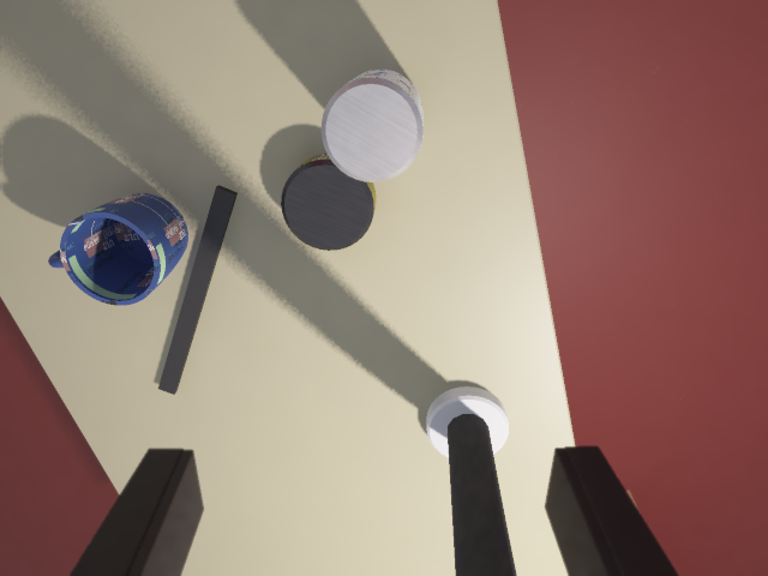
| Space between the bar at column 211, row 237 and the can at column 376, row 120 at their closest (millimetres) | 121 millimetres |
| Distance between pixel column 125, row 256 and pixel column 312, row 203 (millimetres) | 210 millimetres |
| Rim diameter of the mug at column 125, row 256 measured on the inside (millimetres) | 78 millimetres |
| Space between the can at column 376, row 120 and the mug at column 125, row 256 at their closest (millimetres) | 179 millimetres |
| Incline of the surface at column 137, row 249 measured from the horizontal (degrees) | 0 degrees |
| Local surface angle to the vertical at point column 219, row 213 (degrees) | 90 degrees |
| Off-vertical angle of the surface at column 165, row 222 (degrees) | 3 degrees |
